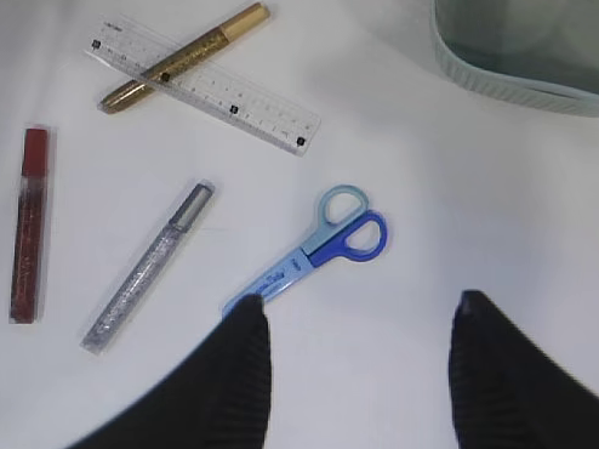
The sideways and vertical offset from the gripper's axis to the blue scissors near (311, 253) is 3 centimetres left and 13 centimetres down.
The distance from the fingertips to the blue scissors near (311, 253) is 28 centimetres.
